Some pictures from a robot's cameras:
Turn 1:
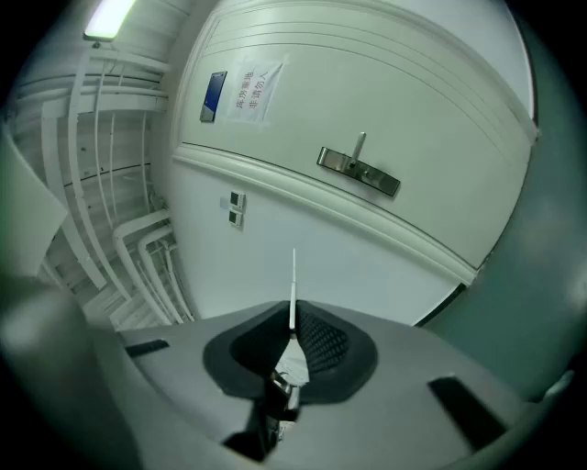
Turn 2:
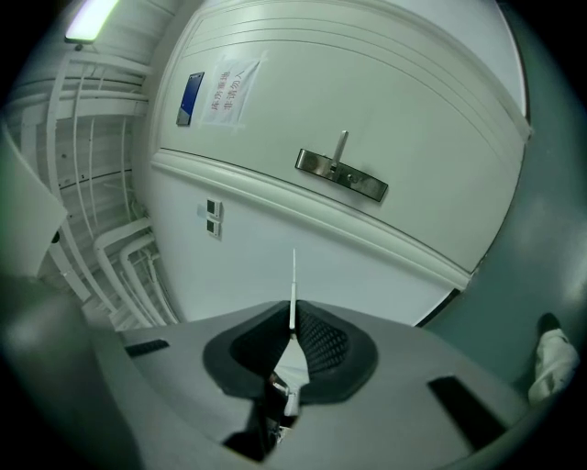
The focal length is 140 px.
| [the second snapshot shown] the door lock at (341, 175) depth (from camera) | 17 inches |
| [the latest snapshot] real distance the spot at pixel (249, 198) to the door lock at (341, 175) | 14 inches |
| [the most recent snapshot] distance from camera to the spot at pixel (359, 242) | 20 inches |
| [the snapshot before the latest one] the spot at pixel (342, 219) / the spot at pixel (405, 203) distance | 11 inches |
